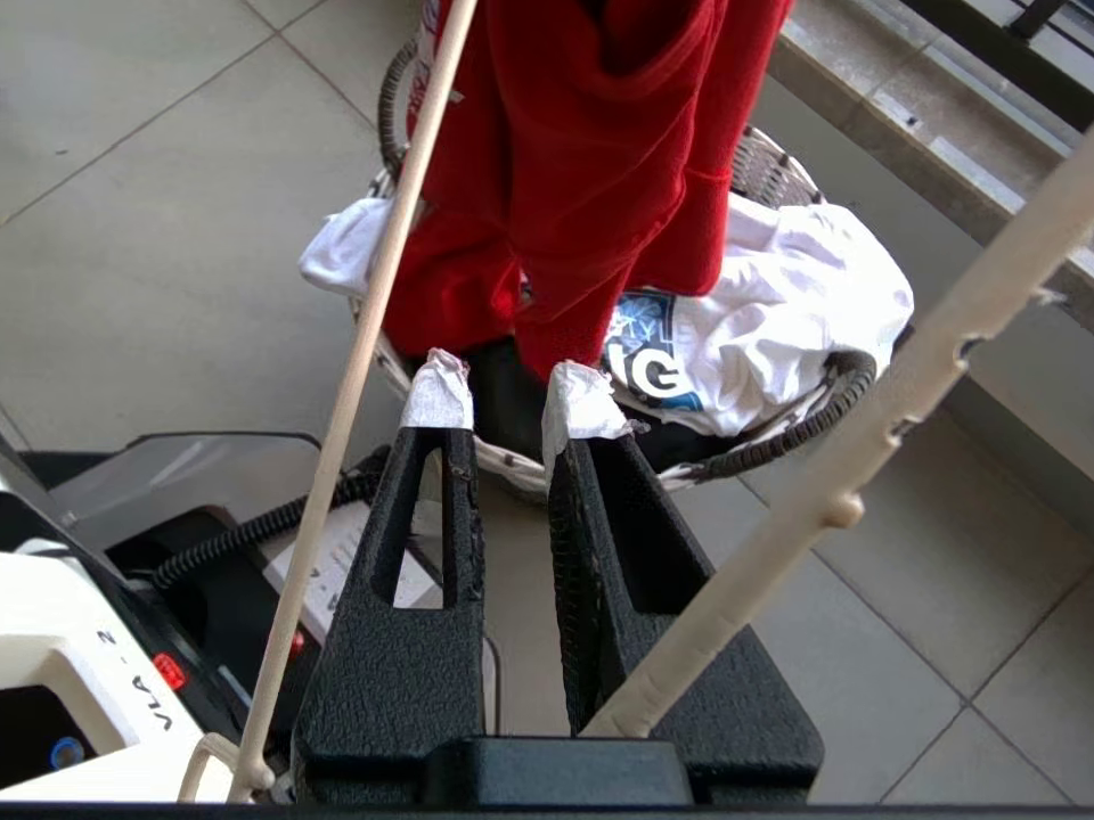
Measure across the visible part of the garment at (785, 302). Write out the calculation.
Real size ≈ 20.9 cm
Edge pixels: (659, 418), (866, 229)
Size in the image = √((866 − 659)² + (418 − 229)²) = 280 px
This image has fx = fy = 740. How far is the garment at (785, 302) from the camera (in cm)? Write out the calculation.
Depth = focal length × real size ÷ size in the image = 740 × 20.9 ÷ 280 = 55.2 cm
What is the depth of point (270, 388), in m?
0.922
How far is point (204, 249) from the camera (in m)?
0.987
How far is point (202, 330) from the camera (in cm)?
95.2
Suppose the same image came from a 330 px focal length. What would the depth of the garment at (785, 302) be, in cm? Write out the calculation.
Depth = focal length × real size ÷ size in the image = 330 × 20.9 ÷ 280 = 24.6 cm
